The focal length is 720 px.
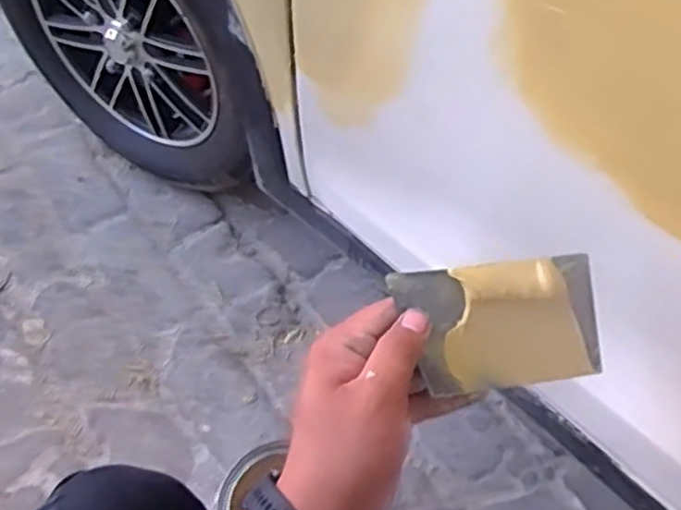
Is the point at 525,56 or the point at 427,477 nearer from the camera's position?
the point at 525,56

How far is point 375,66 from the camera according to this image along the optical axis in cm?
65.2

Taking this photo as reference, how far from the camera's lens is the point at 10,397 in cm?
99.3

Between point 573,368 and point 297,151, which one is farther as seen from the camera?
point 297,151

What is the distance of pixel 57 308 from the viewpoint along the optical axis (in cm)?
108.1

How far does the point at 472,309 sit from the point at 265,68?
40.5 cm

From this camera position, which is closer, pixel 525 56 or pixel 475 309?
pixel 475 309

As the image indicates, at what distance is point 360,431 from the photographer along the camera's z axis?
36.4cm

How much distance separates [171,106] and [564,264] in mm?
815

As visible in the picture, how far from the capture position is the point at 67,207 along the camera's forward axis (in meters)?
1.182

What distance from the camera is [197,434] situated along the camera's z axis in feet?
3.262

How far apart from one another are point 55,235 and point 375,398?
0.924 m

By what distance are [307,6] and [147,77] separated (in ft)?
1.625

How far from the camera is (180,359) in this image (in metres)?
1.051

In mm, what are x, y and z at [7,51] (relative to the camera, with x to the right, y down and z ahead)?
(-656, -402, 1393)

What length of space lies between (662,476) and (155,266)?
0.778 metres

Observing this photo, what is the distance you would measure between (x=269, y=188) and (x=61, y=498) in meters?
0.514

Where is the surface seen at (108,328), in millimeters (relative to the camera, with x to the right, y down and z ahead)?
(-352, 112, 1077)

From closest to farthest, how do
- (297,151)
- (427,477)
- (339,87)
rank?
(339,87), (297,151), (427,477)

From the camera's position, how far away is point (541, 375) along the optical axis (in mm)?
438

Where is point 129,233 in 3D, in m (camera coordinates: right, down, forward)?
(-0.350, -0.036, 1.174)

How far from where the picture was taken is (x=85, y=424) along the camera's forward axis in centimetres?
96.8

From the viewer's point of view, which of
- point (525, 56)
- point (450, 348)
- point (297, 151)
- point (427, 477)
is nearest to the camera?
point (450, 348)
